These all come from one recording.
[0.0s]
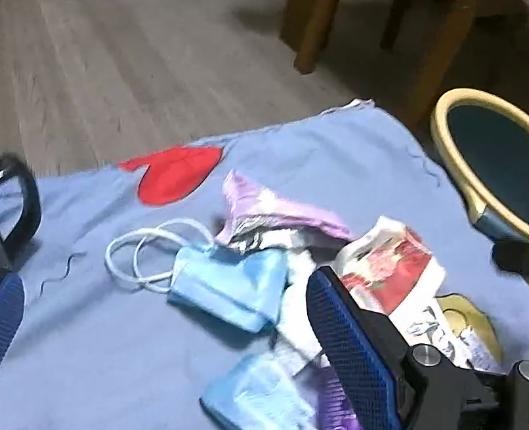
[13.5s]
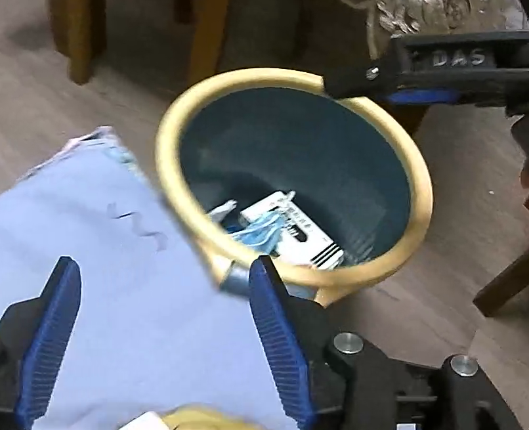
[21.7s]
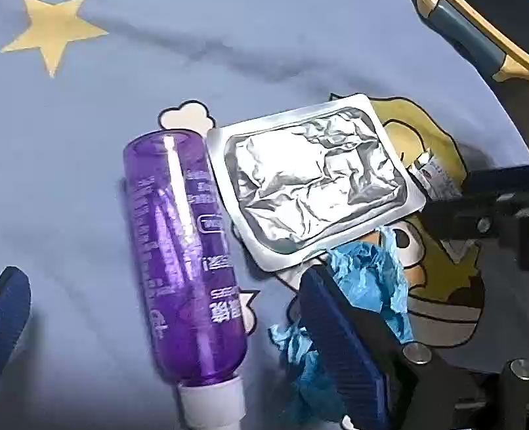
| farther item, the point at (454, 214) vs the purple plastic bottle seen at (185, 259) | point at (454, 214) |
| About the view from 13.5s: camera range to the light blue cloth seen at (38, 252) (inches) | 10.8 |
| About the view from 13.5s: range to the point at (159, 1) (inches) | 40.7 |
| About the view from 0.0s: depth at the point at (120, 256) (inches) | 10.9 |
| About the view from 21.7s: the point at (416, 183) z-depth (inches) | 8.0 |
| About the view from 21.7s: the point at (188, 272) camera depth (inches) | 5.1 |
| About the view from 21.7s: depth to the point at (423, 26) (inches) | 9.8 |
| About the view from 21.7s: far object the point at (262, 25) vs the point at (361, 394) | point at (262, 25) |
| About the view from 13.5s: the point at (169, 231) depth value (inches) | 12.0 |
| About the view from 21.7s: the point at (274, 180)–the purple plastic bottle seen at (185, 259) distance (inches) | 2.5 |
